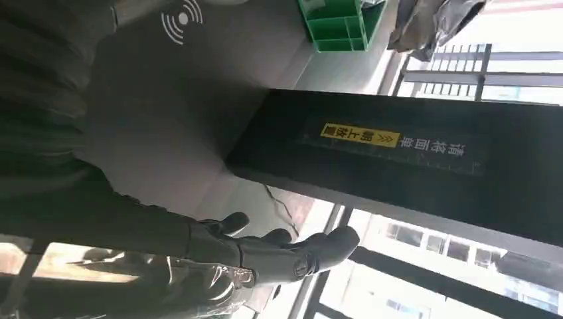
the spot at (111, 172) z-depth (cm):
28.1
